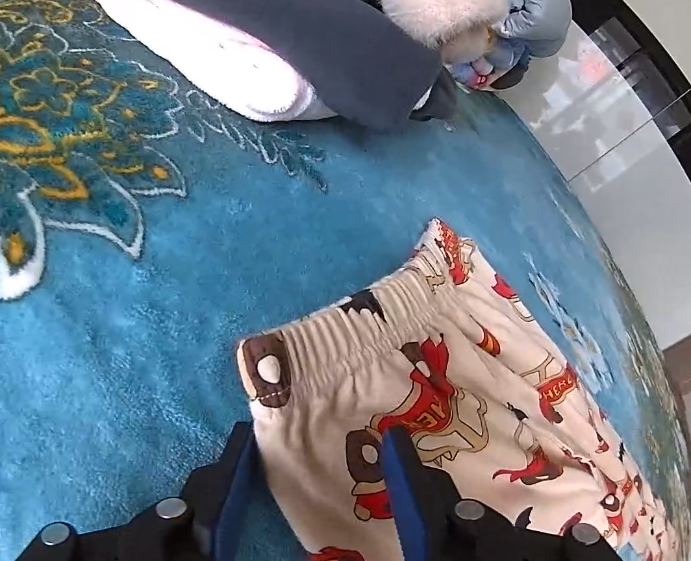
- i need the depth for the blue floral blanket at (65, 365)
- 3 inches
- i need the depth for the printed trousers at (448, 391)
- 6 inches
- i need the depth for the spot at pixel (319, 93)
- 8 inches
